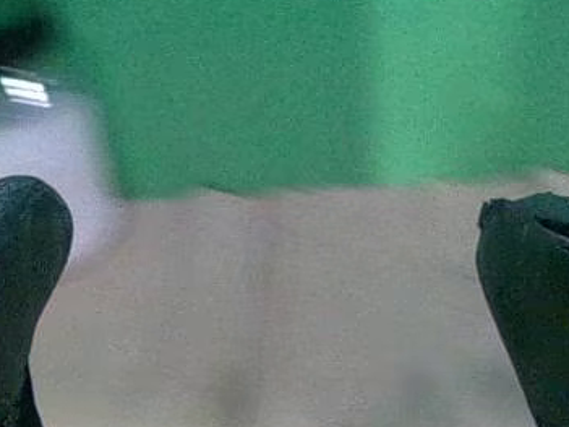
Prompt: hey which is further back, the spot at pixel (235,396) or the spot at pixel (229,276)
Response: The spot at pixel (229,276)

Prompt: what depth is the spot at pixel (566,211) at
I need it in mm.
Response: 91mm

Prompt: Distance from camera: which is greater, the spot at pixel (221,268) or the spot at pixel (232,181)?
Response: The spot at pixel (232,181)

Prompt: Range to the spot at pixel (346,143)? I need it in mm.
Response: 432mm

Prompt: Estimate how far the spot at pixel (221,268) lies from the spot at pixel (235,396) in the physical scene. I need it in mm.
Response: 95mm

